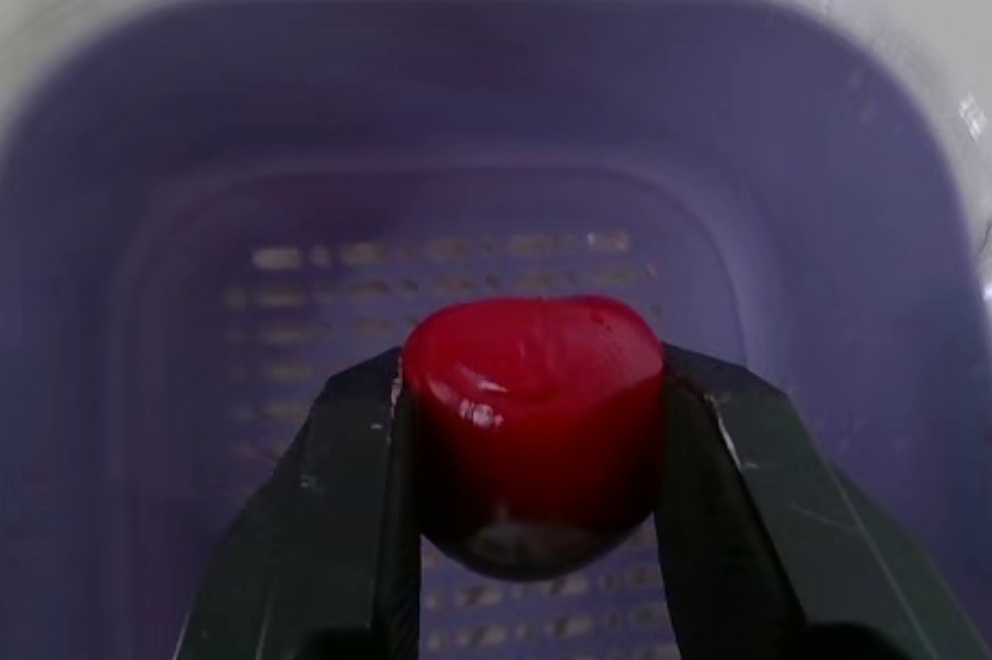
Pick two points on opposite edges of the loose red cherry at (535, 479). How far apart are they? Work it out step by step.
Real span ≈ 2.8 cm
Endpoints: (530, 300), (539, 580)
Span in pixels = sqrt((539 - 530)^2 + (580 - 300)^2) = 280 px
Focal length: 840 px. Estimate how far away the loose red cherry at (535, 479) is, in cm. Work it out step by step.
Depth = focal length * real span / span in pixels = 840 * 2.8 / 280 = 8.4 cm
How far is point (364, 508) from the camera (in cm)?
6.5
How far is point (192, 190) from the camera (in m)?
0.178
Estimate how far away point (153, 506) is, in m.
0.163
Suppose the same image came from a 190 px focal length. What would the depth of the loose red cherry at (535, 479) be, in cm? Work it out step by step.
Depth = focal length * real span / span in pixels = 190 * 2.8 / 280 = 1.9 cm
